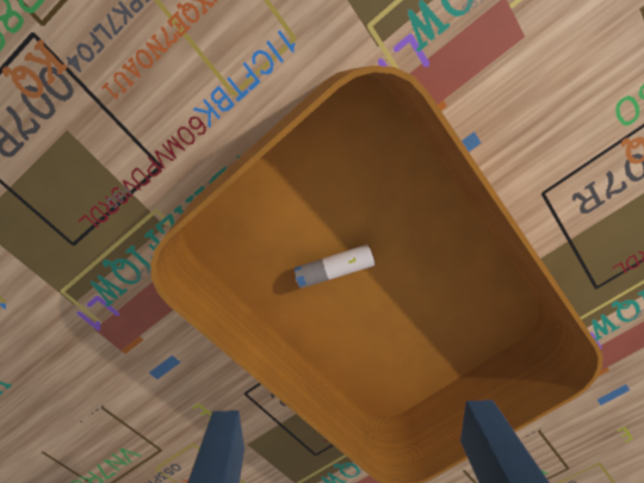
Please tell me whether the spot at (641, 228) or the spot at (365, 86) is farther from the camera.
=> the spot at (641, 228)
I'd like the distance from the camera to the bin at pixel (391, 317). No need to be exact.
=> about 278 millimeters
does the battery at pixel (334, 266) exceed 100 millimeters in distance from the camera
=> yep
